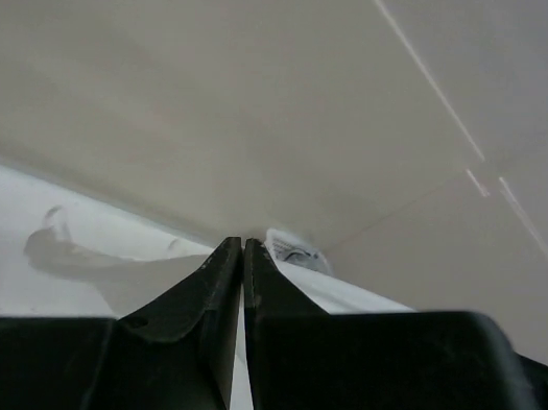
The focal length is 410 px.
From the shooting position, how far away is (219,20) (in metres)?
0.495

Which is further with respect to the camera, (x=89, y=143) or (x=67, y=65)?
(x=89, y=143)

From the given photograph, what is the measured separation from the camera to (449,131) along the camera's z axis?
0.778 m

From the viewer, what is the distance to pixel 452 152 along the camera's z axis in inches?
32.90

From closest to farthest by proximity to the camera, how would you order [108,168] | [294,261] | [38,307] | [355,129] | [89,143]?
[38,307], [89,143], [108,168], [355,129], [294,261]

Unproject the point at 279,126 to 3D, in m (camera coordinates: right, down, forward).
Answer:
(0.008, -0.129, 0.669)

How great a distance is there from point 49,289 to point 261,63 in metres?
0.436

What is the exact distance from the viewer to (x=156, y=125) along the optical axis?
608mm

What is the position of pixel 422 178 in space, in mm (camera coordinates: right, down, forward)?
(320, -57, 894)

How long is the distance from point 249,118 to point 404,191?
445mm

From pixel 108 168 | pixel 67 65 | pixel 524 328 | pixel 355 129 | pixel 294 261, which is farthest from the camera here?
pixel 294 261

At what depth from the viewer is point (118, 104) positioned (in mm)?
561

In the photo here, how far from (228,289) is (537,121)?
920 millimetres

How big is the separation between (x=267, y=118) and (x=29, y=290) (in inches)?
16.76

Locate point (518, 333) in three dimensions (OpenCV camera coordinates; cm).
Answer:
(45.1, 23.7, 77.0)

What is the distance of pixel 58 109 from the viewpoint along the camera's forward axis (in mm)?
546

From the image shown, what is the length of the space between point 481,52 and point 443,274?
1.504ft

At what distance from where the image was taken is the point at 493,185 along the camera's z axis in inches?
35.14

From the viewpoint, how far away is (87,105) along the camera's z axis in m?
0.551

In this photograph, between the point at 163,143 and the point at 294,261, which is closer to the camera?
the point at 163,143

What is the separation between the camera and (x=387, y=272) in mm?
971

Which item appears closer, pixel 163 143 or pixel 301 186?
pixel 163 143

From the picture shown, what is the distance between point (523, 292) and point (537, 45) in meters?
0.441
